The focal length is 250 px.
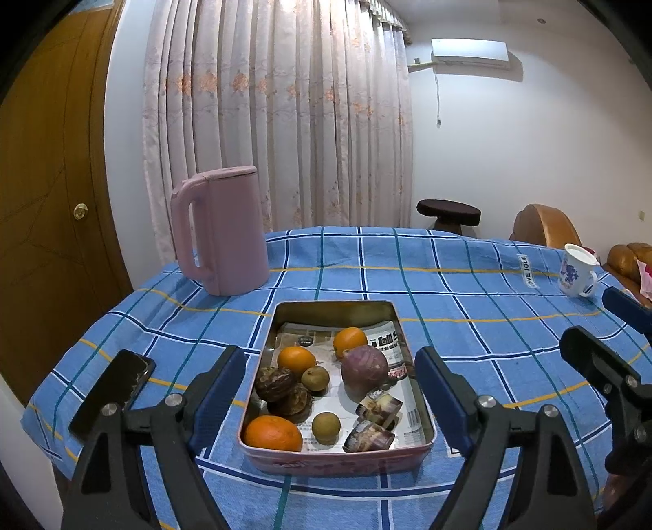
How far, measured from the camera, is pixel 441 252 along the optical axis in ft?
1.591

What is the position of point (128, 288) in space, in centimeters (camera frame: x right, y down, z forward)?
(-82.9, 2.9, 79.8)

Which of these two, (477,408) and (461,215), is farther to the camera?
(461,215)

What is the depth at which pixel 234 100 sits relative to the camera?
0.835 m

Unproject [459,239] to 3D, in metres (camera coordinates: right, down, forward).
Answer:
(0.285, -0.091, 0.487)

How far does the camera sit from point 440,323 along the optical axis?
33.7 cm

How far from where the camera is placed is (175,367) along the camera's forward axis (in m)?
0.260

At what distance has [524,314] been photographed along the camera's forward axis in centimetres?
33.4

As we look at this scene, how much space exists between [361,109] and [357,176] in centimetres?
53.8

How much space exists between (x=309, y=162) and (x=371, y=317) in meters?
1.250

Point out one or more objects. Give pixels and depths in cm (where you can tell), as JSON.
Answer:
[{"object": "stool", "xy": [448, 212], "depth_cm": 194.3}, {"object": "black phone", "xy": [112, 394]}, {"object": "pink kettle", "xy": [222, 230], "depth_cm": 37.9}, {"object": "purple round fruit", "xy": [364, 368], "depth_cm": 21.7}, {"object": "white mug", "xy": [577, 271]}, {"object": "brown chair", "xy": [546, 226]}]

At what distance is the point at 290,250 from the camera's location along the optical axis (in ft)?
1.741

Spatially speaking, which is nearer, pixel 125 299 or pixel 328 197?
pixel 125 299

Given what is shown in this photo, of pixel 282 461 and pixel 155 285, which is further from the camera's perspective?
pixel 155 285

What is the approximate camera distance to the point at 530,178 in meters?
1.761

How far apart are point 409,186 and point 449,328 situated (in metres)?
2.477

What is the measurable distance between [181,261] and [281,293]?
175 mm

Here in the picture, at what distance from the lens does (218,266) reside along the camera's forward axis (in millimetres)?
398
